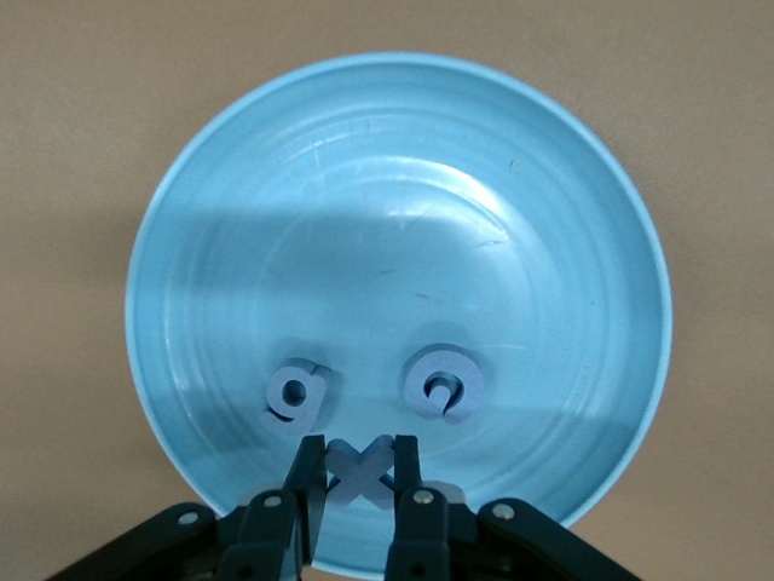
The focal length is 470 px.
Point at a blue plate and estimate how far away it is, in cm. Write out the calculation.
Position in the image: (399, 157)
Edges: (128, 275), (670, 296)
Size in pixels = sqrt((670 - 128)^2 + (296 - 275)^2) = 542 px
Actual size: about 19.0 cm
Distance = focal length * actual size / size in pixels = 470 * 19.0 / 542 = 16.5 cm
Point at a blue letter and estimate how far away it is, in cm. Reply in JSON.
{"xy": [357, 472], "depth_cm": 15.3}
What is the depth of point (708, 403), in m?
0.190
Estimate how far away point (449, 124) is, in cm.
16.8
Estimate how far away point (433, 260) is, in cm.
18.3
